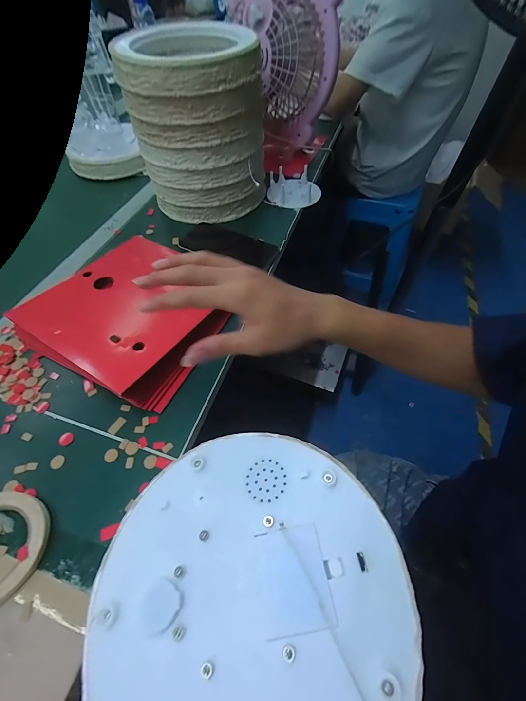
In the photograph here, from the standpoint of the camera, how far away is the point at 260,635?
0.18m

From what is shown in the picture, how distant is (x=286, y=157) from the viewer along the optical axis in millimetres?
670

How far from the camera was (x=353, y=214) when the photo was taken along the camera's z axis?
3.537ft

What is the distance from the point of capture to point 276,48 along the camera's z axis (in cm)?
52.6

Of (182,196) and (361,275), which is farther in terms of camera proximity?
(361,275)

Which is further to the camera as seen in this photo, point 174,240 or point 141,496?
point 174,240

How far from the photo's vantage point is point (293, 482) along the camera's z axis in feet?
0.77

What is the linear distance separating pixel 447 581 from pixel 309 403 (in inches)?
31.36

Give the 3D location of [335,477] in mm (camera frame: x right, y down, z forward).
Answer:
(56, 98, 230)

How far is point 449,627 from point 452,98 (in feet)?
3.67

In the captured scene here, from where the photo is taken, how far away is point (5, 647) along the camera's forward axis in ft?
0.74

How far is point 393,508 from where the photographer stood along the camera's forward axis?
1.325ft

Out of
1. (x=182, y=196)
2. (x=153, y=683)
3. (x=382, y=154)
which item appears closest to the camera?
(x=153, y=683)

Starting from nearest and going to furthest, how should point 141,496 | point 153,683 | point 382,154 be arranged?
point 153,683
point 141,496
point 382,154

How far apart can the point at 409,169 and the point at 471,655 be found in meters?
1.11

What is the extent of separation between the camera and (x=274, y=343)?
0.825ft

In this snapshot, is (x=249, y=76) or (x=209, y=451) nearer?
(x=209, y=451)

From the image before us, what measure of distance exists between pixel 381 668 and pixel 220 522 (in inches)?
4.90

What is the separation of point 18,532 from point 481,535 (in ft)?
1.51

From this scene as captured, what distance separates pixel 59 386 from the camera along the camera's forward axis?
0.36m

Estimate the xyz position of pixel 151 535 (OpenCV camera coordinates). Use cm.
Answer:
(-8.6, 14.2, 22.7)

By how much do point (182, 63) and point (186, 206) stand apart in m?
0.19

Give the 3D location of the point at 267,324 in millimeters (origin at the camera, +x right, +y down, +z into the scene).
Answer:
(4, -21, 246)
